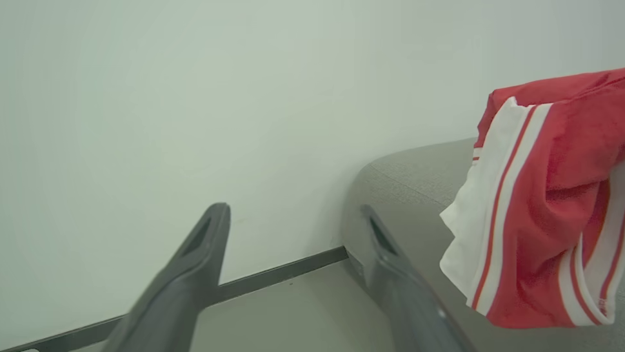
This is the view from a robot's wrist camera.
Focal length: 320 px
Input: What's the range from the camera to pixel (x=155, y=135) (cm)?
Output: 52.7 cm.
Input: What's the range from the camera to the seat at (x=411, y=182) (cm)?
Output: 62.1 cm.
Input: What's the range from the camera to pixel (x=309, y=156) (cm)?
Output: 71.3 cm.
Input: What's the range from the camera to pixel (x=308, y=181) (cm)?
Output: 73.4 cm.
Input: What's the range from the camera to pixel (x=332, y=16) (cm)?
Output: 62.5 cm.
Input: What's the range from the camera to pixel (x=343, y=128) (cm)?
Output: 73.3 cm.
